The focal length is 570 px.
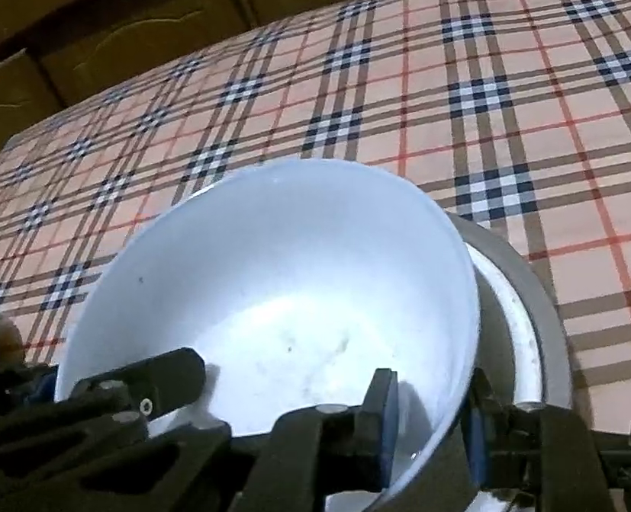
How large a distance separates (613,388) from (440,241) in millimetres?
99

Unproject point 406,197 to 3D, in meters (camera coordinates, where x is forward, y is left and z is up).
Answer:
(0.155, -0.025, 0.016)

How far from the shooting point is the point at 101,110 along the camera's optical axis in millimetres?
604

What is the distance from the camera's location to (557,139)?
0.944 ft

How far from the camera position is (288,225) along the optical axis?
0.187 m

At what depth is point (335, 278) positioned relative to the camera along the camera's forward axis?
0.187 m

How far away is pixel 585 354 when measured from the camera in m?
0.195

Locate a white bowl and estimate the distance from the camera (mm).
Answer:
[282, 293], 195 mm

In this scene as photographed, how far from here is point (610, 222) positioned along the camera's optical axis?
0.762 ft

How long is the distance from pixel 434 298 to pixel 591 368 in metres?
0.083

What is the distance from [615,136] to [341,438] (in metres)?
0.252

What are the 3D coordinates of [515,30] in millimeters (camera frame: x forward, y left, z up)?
(387, -146, 172)

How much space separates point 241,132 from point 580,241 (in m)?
0.273

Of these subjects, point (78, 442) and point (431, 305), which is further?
point (431, 305)

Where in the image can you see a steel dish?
[545, 331]

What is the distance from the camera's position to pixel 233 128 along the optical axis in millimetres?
435

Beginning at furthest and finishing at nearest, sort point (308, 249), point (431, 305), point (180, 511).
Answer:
point (308, 249) > point (431, 305) > point (180, 511)

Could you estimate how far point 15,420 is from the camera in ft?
0.381
